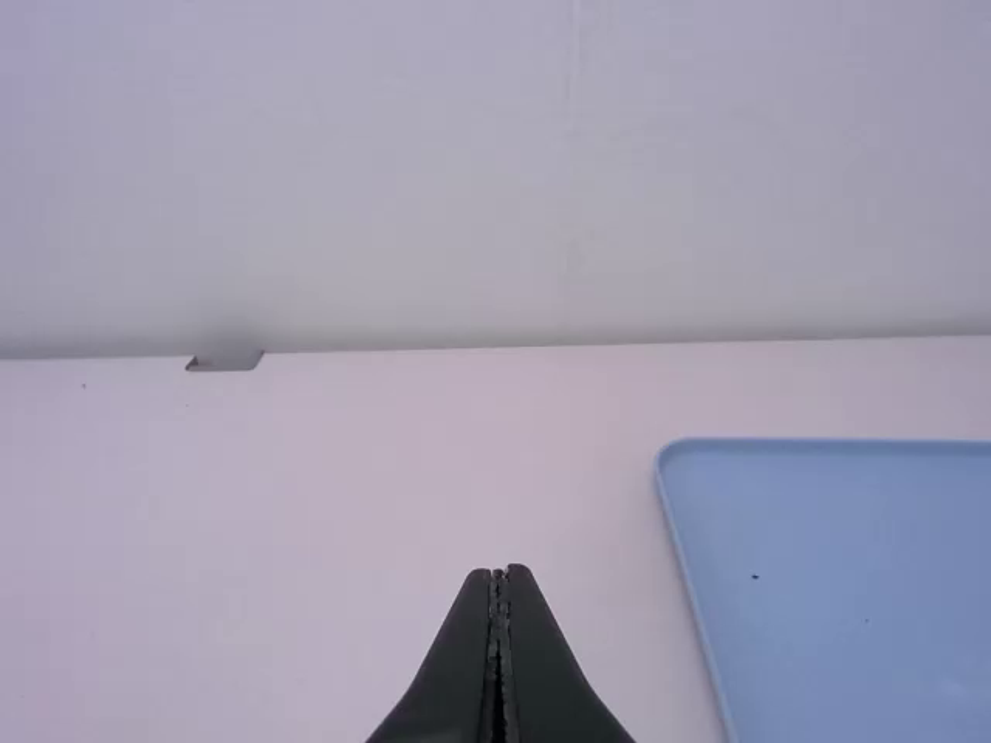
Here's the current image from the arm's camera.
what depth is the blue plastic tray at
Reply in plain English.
Depth: 32.8 cm.
